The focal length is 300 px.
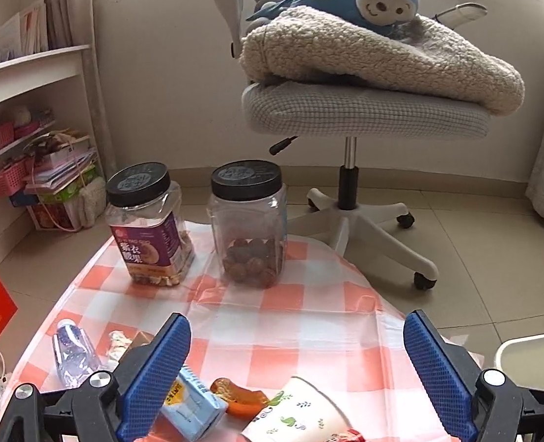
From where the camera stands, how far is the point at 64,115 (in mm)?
1099

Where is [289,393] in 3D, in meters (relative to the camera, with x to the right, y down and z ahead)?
(0.014, 0.155, 0.241)

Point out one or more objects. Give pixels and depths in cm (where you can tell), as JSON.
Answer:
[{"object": "checked table", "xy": [294, 324], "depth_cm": 36.7}, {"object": "light blue carton", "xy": [195, 408], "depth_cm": 23.5}, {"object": "white paper cup", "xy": [298, 417], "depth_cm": 21.6}, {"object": "orange wrapper", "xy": [239, 395], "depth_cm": 27.7}, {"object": "grey office chair", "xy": [352, 107], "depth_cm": 39.9}, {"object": "crushed clear bottle", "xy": [74, 353]}]

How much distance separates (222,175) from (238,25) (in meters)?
0.50

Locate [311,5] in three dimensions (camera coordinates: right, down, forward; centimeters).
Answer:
(6.4, -41.1, 46.4)

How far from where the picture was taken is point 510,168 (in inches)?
43.54

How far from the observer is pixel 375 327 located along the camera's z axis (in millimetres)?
340

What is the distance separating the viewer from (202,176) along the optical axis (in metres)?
1.33

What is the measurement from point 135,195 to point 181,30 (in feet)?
3.28

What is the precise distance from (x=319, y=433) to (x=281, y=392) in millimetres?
57

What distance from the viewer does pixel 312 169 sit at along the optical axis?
1271 mm

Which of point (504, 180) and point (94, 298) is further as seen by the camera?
point (504, 180)

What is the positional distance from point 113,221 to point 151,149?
1.02 meters

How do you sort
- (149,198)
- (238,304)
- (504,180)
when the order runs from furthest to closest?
(504,180) → (238,304) → (149,198)

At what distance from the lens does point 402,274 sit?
2.614 ft

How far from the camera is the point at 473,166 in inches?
45.20

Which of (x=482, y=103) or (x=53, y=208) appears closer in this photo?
(x=482, y=103)

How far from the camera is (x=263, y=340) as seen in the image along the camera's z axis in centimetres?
34.8
